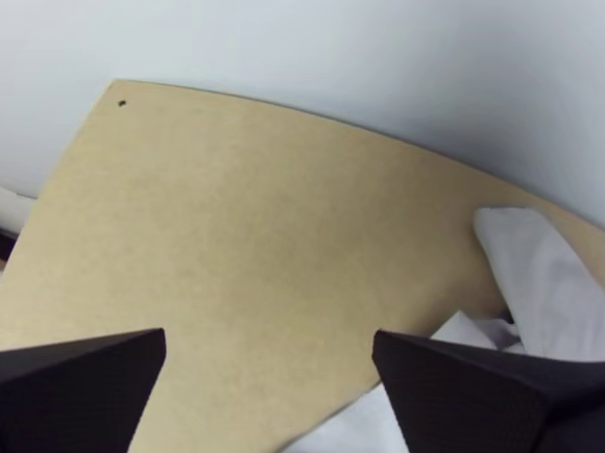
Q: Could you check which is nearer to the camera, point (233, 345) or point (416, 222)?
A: point (233, 345)
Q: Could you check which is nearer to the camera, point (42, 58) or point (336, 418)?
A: point (336, 418)
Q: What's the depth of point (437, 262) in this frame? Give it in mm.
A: about 229 mm
